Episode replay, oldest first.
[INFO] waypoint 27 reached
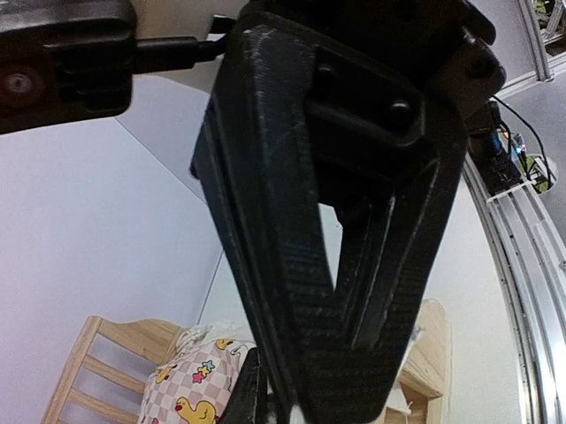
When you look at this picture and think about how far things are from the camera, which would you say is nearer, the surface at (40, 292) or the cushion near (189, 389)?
The cushion near (189, 389) sits closer.

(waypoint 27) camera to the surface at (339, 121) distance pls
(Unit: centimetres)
About 6.1 centimeters.

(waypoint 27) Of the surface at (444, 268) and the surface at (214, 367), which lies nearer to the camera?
The surface at (214, 367) sits closer.

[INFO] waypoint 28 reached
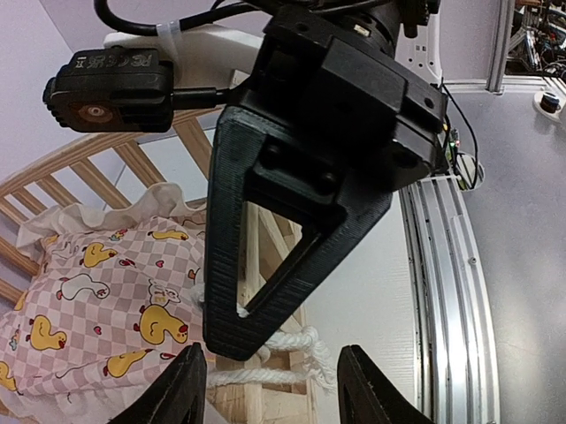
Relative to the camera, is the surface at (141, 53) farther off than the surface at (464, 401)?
nope

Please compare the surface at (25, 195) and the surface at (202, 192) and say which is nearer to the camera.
I'd say the surface at (25, 195).

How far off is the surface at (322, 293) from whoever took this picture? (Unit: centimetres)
44.0 centimeters or so.

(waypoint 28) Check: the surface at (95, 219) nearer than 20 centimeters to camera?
nope

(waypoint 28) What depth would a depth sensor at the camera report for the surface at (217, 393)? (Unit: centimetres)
Looks like 11.9 centimeters.

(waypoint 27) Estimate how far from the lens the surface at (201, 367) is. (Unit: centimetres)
Estimated at 30.7 centimeters.

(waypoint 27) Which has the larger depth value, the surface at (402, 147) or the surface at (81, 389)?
The surface at (81, 389) is further.

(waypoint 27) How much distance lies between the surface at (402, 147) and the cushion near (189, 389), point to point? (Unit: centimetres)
Just about 32.8 centimeters.

